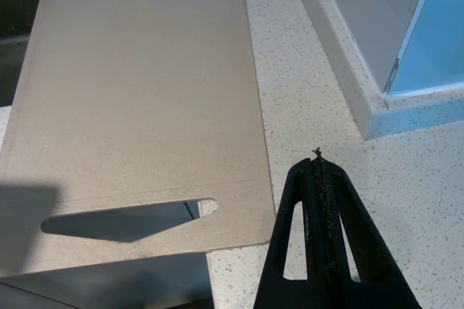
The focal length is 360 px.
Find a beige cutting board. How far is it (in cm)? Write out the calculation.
Location: (135, 131)
Edges: (5, 133), (258, 101)
Apparent size = √((258 − 5)² + (133 − 101)²) = 255 px
Real size ≈ 25.9 cm
Depth = focal length × real size / apparent size = 360 × 25.9 / 255 = 36.6 cm
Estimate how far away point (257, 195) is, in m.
0.33
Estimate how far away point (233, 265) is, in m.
0.30
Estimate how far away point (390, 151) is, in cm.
35.9
